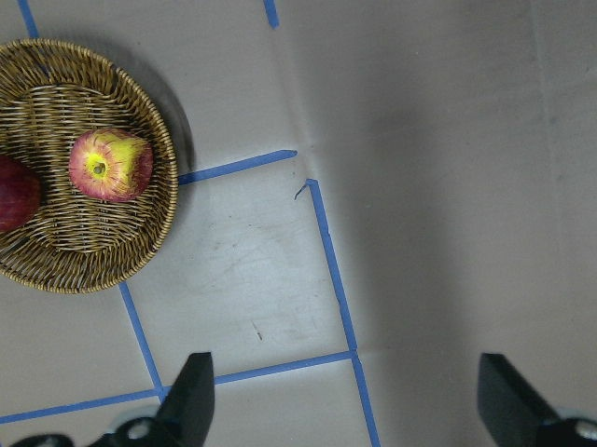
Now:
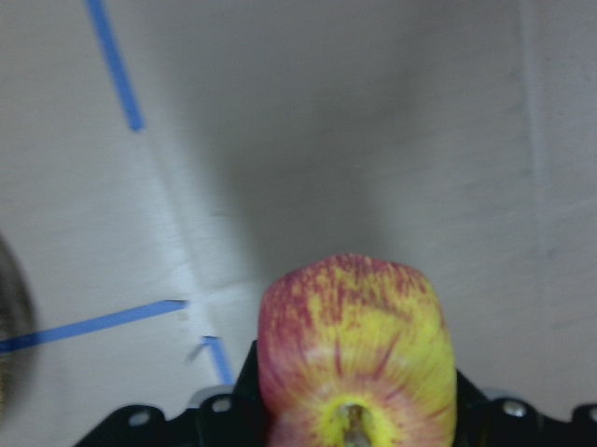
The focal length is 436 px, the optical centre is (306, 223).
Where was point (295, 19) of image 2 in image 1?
out of view
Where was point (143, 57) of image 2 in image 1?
out of view
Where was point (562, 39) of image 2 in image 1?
out of view
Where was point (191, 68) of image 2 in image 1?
out of view
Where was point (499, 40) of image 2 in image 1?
out of view
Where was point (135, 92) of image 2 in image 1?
out of view
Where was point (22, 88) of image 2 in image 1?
out of view
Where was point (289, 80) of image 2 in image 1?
out of view
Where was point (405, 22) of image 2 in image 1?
out of view
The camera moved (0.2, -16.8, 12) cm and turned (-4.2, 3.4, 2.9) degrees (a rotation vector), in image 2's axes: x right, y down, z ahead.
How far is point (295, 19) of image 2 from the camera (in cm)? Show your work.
In image 1: out of view, so can't triangulate
Depth by eye: about 26.3 cm
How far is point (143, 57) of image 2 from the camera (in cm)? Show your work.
In image 1: out of view, so can't triangulate
Depth by eye: about 26.8 cm
